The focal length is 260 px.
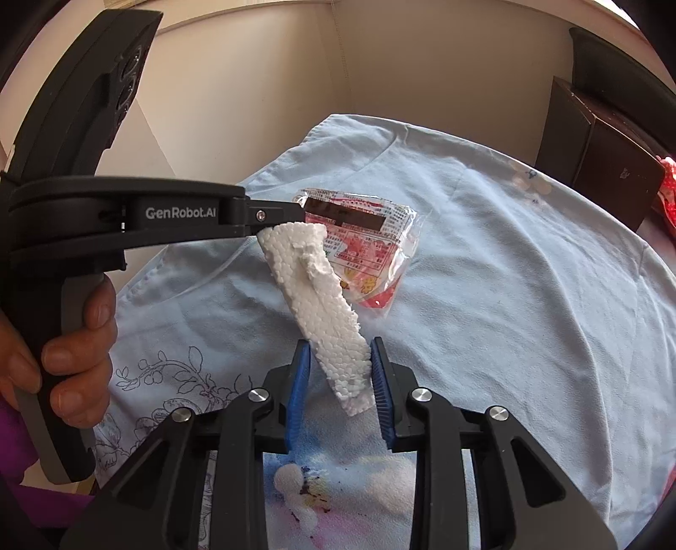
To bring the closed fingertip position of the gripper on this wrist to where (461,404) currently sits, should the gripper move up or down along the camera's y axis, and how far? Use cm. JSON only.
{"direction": "down", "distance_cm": 2.7}

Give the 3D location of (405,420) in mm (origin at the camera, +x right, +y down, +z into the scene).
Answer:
(20, 44, 70)

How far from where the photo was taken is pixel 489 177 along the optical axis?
0.662ft

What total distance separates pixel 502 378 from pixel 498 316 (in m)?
0.038

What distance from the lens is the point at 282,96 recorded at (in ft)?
2.665

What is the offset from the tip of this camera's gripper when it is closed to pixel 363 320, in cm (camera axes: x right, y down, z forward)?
(1.3, -1.3, 1.9)

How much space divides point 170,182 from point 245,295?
117mm

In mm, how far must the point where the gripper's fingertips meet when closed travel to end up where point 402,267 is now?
57

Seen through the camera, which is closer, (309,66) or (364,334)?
(364,334)

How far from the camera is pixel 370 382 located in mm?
114

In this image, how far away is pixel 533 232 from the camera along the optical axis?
0.530 ft

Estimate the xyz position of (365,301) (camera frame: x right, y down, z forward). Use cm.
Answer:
(1.4, 1.2, 14.3)

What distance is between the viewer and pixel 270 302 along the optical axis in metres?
0.163

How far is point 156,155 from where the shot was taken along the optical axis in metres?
0.388

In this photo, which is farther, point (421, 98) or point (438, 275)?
point (421, 98)

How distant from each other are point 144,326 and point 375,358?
184 mm

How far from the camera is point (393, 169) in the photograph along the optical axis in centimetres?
23.0

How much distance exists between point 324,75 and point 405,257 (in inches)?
46.73

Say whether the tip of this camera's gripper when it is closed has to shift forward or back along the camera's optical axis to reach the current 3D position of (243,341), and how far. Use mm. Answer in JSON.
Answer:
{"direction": "forward", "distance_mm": 22}

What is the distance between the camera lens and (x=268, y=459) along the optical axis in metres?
0.105

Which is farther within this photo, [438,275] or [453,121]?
[453,121]

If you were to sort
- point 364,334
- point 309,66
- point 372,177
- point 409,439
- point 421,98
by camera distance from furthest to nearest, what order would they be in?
point 421,98
point 309,66
point 372,177
point 364,334
point 409,439

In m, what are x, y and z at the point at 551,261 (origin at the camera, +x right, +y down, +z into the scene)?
(0.157, -0.013, 0.145)

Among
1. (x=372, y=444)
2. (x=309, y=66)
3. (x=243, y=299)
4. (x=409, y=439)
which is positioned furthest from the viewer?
(x=309, y=66)

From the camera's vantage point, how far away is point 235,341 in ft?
0.498

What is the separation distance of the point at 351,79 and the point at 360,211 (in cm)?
128.1

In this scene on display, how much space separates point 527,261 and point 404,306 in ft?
0.317
